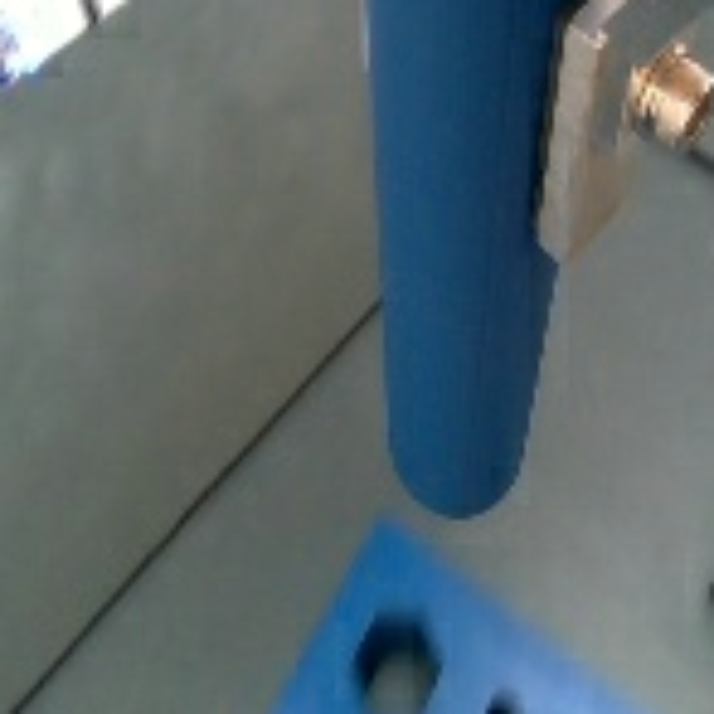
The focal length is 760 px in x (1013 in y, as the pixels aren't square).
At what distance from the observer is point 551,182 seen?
132 mm

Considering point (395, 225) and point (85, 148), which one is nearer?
point (395, 225)

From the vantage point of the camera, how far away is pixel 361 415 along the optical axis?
1.633 ft

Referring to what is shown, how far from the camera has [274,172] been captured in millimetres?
488

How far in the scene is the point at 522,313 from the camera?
16.4cm

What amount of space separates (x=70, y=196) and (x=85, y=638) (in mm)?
187

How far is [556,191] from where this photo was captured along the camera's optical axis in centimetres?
13.2

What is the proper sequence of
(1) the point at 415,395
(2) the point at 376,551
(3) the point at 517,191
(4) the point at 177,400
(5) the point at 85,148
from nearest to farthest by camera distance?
(3) the point at 517,191 → (1) the point at 415,395 → (2) the point at 376,551 → (5) the point at 85,148 → (4) the point at 177,400

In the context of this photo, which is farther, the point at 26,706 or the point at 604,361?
the point at 604,361

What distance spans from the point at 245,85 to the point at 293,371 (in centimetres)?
14.0

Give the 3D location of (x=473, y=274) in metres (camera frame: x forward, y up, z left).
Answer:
(0.150, 0.012, -0.023)

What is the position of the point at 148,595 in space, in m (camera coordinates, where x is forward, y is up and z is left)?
(0.462, -0.102, 0.119)

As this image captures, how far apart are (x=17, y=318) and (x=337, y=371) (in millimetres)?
192

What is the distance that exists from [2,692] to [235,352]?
18.3 cm

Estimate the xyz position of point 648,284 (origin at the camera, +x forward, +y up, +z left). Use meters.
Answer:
(0.517, 0.038, -0.205)

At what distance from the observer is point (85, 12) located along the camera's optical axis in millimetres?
549

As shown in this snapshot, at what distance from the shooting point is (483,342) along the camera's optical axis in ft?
0.54

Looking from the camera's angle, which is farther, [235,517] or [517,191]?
[235,517]

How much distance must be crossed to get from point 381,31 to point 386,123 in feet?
0.05

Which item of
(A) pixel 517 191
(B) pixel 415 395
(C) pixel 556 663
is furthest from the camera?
(C) pixel 556 663

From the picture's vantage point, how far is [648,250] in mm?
531

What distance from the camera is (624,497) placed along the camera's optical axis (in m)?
0.45

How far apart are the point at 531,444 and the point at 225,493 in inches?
7.52
